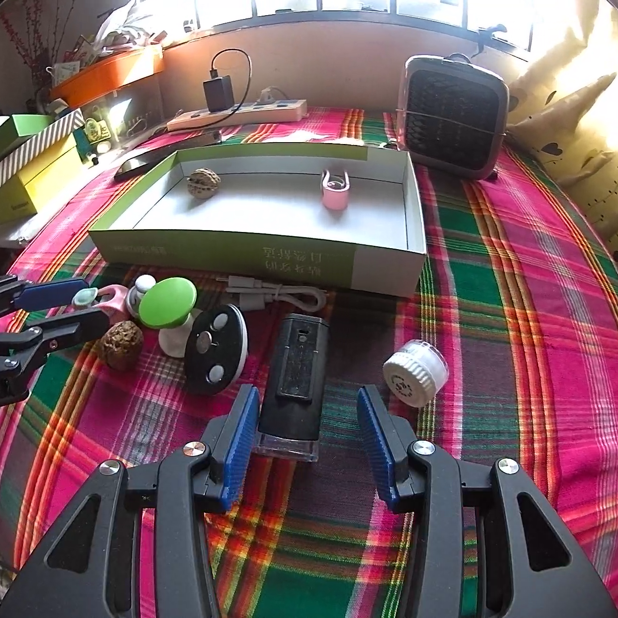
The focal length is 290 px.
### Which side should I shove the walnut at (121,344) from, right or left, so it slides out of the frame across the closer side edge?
right

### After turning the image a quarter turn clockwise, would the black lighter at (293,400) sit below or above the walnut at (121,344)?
below

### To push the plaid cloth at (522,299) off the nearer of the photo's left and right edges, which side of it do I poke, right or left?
left

